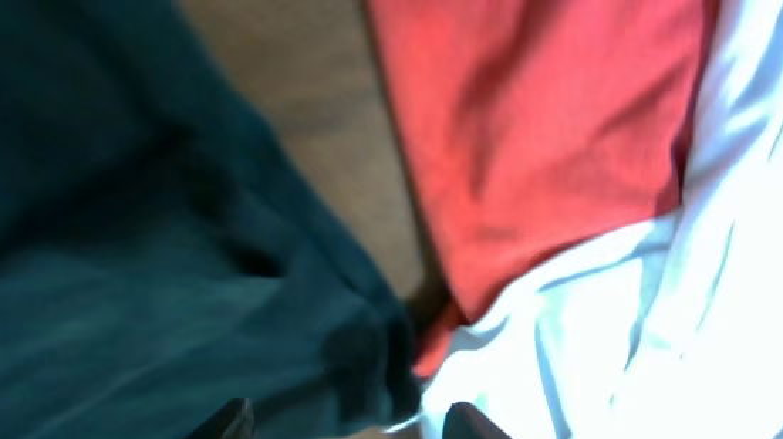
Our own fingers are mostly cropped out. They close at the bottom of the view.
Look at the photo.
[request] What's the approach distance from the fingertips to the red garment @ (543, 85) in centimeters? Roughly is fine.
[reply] 6 centimetres
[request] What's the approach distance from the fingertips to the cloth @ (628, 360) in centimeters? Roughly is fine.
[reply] 7 centimetres
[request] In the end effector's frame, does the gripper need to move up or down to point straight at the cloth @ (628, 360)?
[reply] down
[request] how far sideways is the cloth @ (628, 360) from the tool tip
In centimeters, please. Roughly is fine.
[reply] 10 centimetres to the right
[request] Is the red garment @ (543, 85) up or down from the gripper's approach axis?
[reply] up
